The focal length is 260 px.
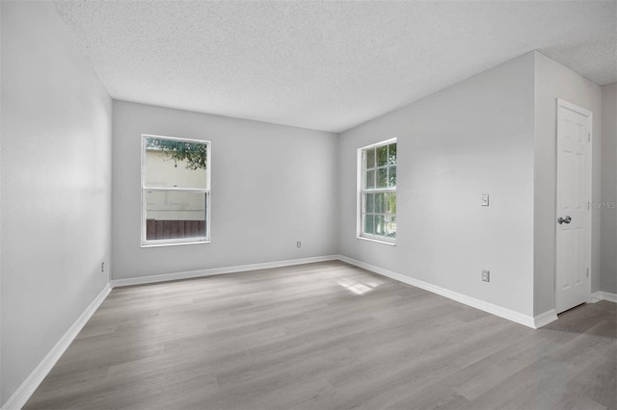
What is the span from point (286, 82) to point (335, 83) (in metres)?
0.59

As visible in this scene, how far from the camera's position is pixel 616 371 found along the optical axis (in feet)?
5.84

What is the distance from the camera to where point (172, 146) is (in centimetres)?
402

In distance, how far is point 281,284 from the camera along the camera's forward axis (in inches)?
146

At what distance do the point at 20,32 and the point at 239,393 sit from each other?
8.32 feet

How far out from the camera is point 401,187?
12.7ft

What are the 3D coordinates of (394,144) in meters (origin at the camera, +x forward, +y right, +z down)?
(4.18, 1.40, -0.98)

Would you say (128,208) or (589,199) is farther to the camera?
(128,208)

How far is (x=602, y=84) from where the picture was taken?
10.2ft

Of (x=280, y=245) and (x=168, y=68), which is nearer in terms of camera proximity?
(x=168, y=68)

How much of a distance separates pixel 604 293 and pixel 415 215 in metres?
2.30

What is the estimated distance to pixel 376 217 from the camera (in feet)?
15.0

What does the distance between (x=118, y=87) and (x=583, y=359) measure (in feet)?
17.3

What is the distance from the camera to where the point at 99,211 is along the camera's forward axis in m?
3.00

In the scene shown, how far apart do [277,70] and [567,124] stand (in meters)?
3.13

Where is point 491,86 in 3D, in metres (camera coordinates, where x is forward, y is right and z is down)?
(2.74, 1.94, -1.26)

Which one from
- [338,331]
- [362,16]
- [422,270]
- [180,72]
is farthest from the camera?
[422,270]

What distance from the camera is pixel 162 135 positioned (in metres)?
3.89

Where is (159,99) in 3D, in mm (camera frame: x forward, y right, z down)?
(3586, -2068, -1466)

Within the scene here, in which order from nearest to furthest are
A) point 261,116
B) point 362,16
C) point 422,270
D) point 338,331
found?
1. point 362,16
2. point 338,331
3. point 422,270
4. point 261,116

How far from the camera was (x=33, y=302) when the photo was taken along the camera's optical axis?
1.63 m

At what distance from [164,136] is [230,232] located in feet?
5.91

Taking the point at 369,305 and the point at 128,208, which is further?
the point at 128,208
